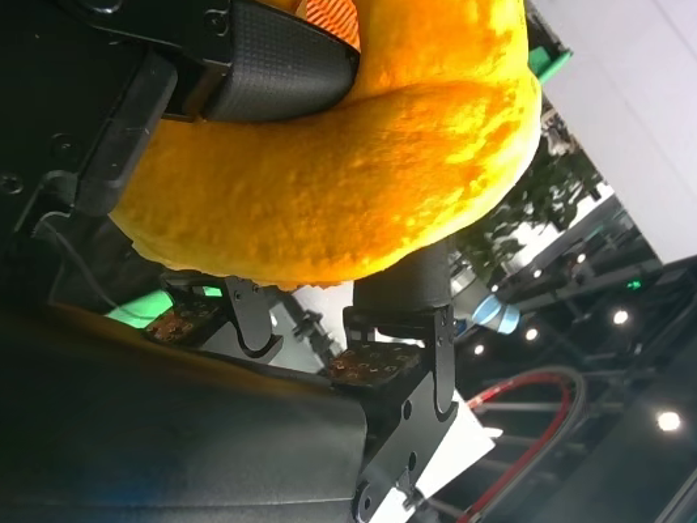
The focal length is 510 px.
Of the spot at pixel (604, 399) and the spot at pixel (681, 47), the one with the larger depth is the spot at pixel (604, 399).
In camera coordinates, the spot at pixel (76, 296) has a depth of 0.77 metres.
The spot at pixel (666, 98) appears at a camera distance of 2.17 metres.
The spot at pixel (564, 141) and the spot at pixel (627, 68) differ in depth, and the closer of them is the spot at pixel (627, 68).
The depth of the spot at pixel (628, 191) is 2.56 metres.
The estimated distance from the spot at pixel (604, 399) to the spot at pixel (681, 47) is 3.17 metres.
